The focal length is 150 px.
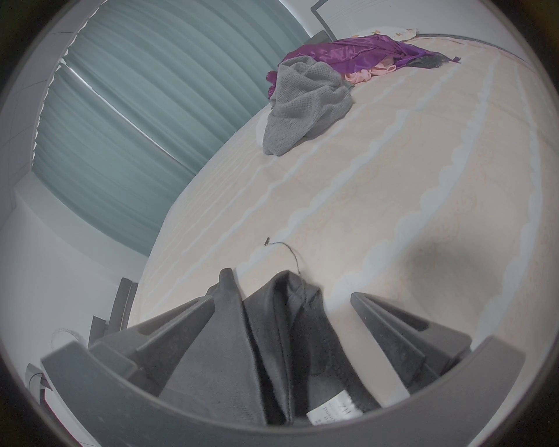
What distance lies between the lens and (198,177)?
2.794 ft

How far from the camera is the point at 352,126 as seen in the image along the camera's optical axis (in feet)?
0.554

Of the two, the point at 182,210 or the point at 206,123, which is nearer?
the point at 182,210

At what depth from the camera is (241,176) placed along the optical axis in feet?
1.022

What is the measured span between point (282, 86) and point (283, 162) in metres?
0.133

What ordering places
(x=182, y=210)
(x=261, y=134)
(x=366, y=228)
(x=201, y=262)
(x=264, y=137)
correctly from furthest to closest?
(x=182, y=210) → (x=261, y=134) → (x=264, y=137) → (x=201, y=262) → (x=366, y=228)

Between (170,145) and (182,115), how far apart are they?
0.297m

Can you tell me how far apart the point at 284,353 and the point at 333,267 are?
6.7cm

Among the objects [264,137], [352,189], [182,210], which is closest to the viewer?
[352,189]

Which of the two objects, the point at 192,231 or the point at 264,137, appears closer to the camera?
the point at 264,137

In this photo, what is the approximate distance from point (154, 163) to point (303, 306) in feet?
5.840

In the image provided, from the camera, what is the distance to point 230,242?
0.672 feet

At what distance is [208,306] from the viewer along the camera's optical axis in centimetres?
8.2

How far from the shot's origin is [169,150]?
1.150 m

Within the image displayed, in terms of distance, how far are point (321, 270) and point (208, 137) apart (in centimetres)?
149.8

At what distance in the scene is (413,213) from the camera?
0.082 metres

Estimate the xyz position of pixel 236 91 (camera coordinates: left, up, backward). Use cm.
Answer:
(36.7, 113.4, -101.9)

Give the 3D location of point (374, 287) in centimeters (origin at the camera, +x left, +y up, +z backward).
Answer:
(-5.8, -3.9, -7.8)

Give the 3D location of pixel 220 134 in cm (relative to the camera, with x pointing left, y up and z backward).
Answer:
(52.5, 79.8, -119.1)

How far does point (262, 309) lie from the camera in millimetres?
106

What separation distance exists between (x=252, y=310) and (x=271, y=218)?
10.0cm

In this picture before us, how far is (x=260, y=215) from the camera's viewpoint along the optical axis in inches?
7.58

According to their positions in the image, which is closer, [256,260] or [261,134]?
[256,260]
